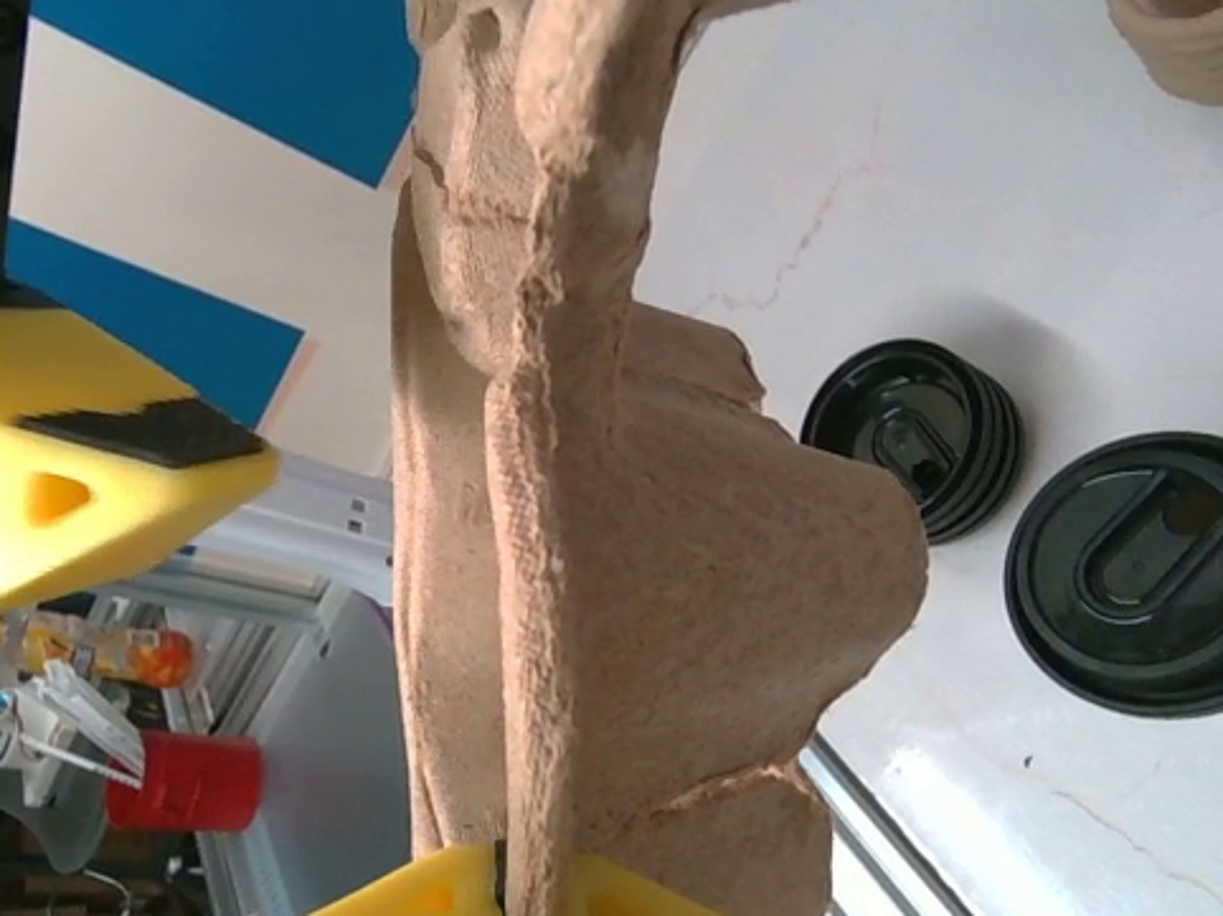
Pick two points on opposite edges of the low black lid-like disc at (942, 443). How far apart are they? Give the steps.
Actual size ~ 9.5 cm
Edge pixels: (840, 364), (1008, 495)
Size in pixels = sqrt((1008 - 840)**2 + (495 - 364)**2) = 213 px
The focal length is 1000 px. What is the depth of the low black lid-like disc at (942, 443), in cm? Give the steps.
Distance from the camera = focal length * actual size / size in pixels = 1000 * 9.5 / 213 = 44.6 cm
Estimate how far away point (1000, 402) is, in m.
0.435
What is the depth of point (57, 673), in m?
0.863
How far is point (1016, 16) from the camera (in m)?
0.506
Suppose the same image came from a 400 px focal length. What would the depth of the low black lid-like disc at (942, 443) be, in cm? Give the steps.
Distance from the camera = focal length * actual size / size in pixels = 400 * 9.5 / 213 = 17.8 cm
